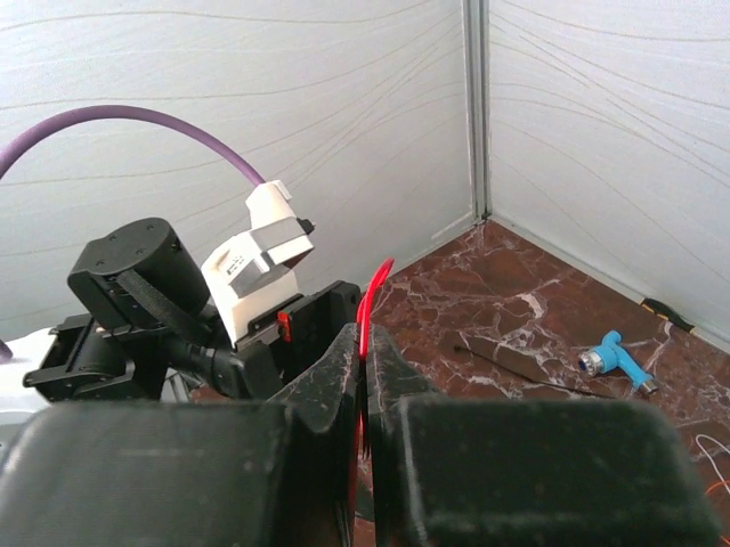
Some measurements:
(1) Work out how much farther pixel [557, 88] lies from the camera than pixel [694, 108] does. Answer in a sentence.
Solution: Along the optical axis, pixel [557, 88] is offset behind pixel [694, 108] by 0.155 m.
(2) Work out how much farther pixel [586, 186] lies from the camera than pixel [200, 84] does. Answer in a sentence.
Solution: Along the optical axis, pixel [586, 186] is offset behind pixel [200, 84] by 0.144 m.
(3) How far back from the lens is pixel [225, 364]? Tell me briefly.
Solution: The distance between the lens and pixel [225, 364] is 0.250 m.
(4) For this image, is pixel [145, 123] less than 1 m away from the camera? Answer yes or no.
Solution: Yes
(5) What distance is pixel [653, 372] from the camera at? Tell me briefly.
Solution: The depth at pixel [653, 372] is 0.640 m.
